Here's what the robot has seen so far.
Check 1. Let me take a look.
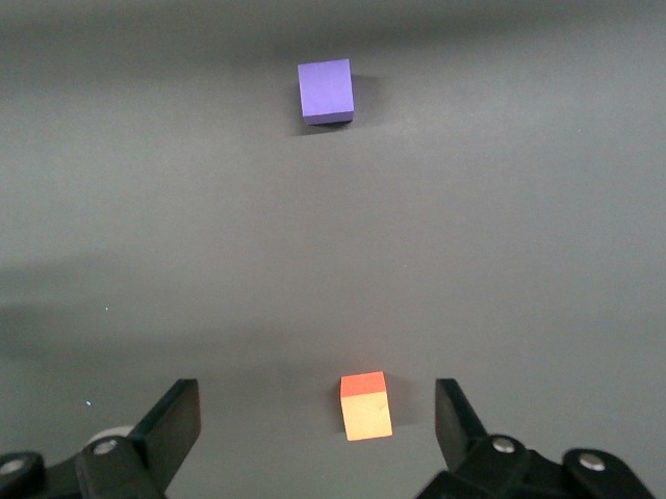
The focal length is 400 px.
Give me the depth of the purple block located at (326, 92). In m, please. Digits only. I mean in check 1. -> 0.48
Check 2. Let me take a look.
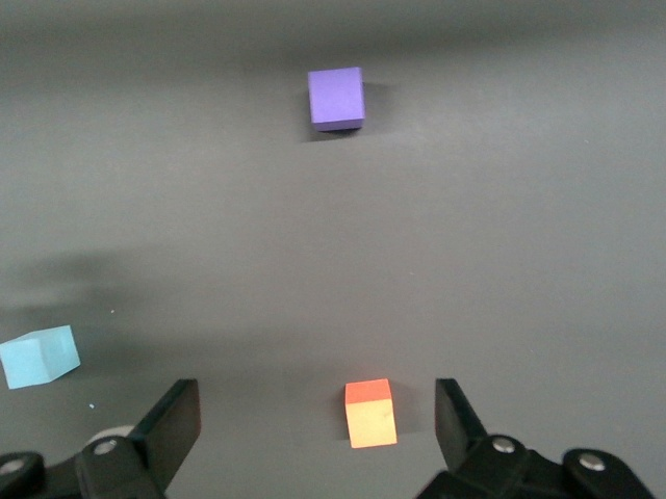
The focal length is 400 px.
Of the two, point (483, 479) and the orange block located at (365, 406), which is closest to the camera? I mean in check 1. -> point (483, 479)
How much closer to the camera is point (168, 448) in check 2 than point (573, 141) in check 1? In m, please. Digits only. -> 0.41
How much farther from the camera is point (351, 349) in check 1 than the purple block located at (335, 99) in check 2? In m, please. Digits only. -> 0.09
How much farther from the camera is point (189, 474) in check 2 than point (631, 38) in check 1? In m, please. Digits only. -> 0.10
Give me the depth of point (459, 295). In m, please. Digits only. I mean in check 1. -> 0.56
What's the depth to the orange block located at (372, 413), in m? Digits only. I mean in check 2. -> 0.53
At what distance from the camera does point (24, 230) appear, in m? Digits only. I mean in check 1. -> 0.56
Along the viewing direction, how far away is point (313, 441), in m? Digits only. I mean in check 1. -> 0.60
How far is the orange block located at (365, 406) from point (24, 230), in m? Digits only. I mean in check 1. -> 0.54
